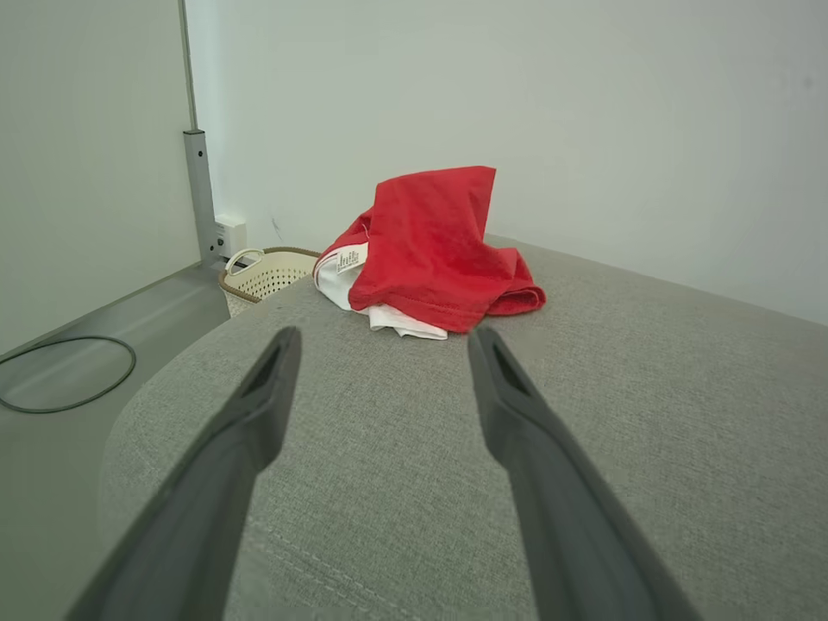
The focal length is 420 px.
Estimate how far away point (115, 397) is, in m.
0.674
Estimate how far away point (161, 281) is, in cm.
88.4
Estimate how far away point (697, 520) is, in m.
0.198
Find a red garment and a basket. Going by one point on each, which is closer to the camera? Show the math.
Red garment: pixel (437, 274), depth ~ 32.2 cm
Basket: pixel (285, 264), depth ~ 88.7 cm
Compare the depths: 32.2 < 88.7
Closer to the camera: red garment
